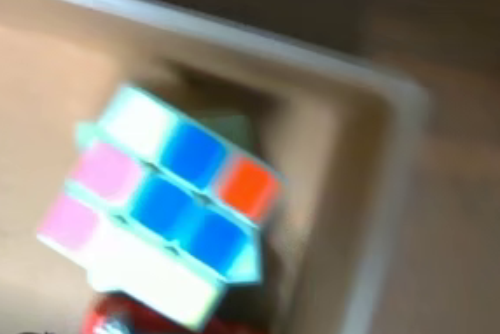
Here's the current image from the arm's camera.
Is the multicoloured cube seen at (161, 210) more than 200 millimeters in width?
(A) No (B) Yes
A
